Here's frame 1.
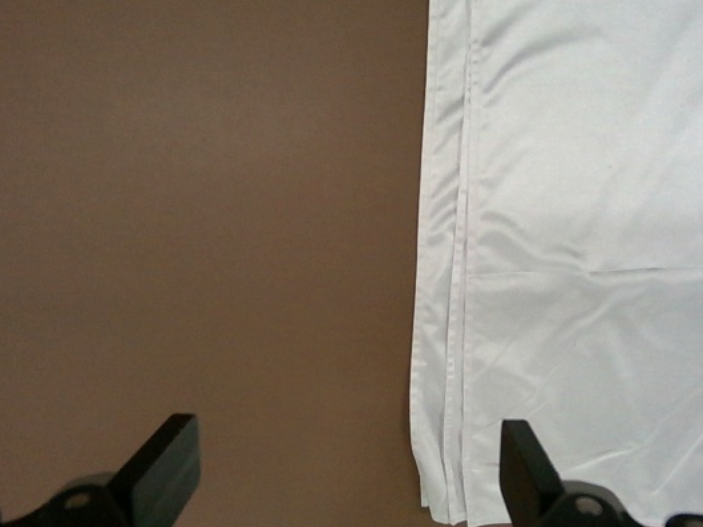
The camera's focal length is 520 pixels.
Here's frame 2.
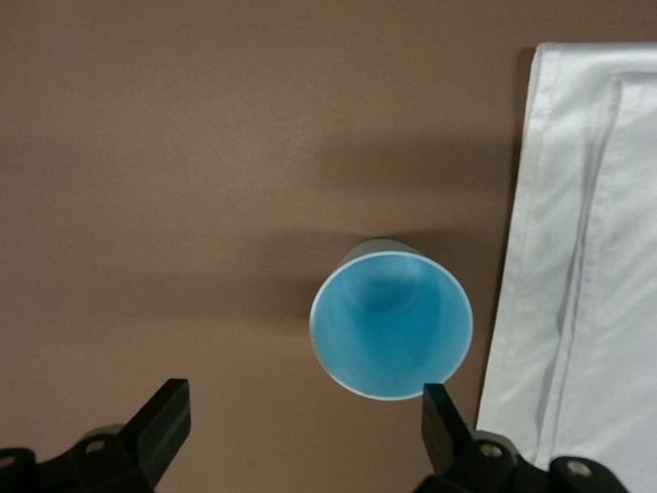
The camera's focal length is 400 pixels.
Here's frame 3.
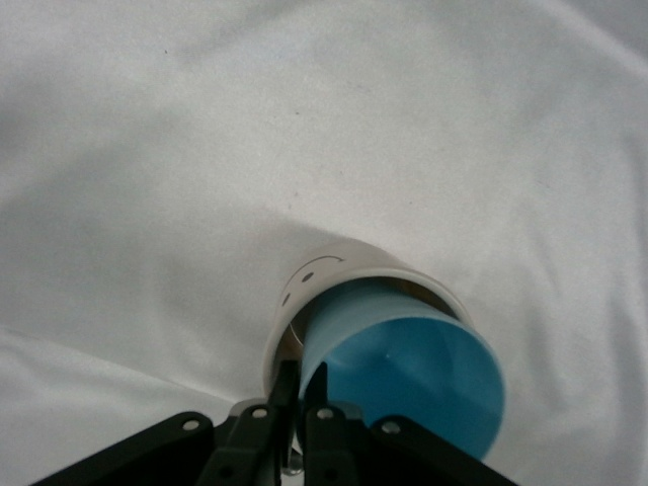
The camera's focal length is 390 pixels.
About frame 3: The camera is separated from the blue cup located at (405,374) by 20.6 centimetres.
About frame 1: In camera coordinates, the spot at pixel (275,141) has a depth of 58.7 centimetres.
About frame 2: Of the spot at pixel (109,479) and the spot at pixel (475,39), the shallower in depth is the spot at pixel (109,479).
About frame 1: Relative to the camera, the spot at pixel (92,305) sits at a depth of 64.0 centimetres.
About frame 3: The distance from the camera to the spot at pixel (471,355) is 16.4 centimetres.
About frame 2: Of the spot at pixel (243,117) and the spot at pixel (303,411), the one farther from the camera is the spot at pixel (303,411).
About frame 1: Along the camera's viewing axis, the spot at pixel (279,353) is 63.5 centimetres out.
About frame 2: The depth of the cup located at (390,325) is 26.2 centimetres.
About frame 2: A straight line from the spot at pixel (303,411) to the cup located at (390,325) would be 9.7 centimetres long.
